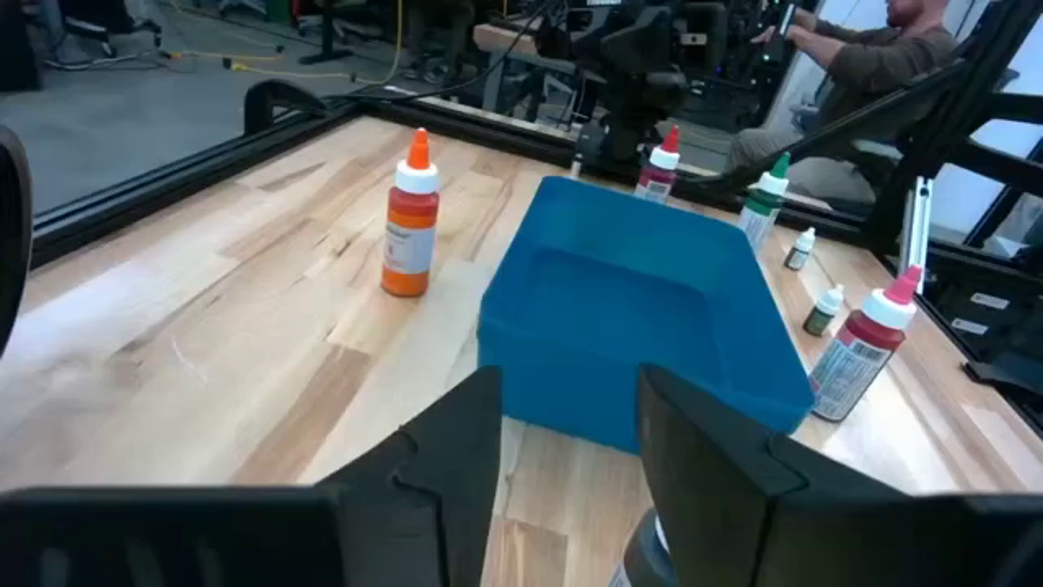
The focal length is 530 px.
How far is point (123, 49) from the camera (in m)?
3.728
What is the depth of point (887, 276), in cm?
65.1
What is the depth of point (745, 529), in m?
0.063
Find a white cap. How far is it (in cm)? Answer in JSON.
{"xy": [827, 304], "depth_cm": 46.8}
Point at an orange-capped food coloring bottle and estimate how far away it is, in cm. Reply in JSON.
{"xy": [414, 193], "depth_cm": 35.1}
